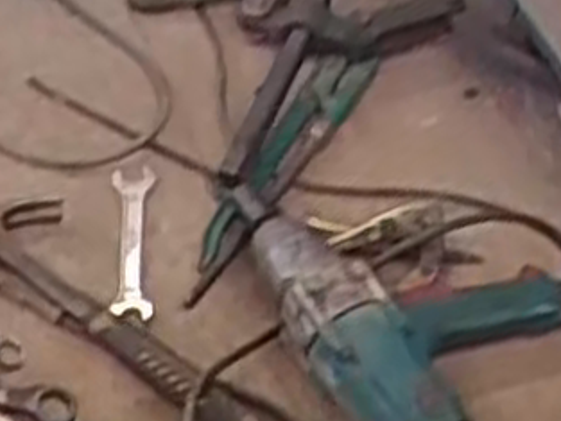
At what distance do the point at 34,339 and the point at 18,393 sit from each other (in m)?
0.05

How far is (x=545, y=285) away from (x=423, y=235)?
0.344 feet

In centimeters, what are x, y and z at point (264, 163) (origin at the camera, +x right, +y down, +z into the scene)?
(-1.5, -4.1, 121.6)

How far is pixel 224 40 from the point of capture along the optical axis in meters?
1.37

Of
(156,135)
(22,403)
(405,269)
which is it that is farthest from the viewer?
(156,135)

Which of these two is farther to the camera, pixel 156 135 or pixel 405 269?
pixel 156 135

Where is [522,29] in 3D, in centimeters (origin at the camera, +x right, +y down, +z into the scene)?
(24.0, -18.1, 139.2)

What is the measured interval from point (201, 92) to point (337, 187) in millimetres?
178

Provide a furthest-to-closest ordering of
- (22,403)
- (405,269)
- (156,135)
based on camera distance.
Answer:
(156,135) → (405,269) → (22,403)

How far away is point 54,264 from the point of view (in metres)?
1.14

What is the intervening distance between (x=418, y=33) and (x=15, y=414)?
1.977 feet

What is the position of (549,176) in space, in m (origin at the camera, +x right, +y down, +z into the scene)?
(0.245, -0.031, 1.281)

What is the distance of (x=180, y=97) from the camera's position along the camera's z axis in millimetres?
1298

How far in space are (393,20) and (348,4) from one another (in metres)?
0.05

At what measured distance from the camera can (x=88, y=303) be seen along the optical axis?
42.56 inches

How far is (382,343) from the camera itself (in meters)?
1.01

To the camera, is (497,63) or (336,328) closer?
(336,328)

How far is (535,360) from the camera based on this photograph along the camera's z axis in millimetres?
1110

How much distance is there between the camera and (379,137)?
1287 millimetres

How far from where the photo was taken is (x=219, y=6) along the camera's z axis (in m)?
1.42

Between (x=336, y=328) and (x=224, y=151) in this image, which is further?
(x=224, y=151)

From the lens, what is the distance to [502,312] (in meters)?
1.11

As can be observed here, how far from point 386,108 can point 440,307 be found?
11.71 inches
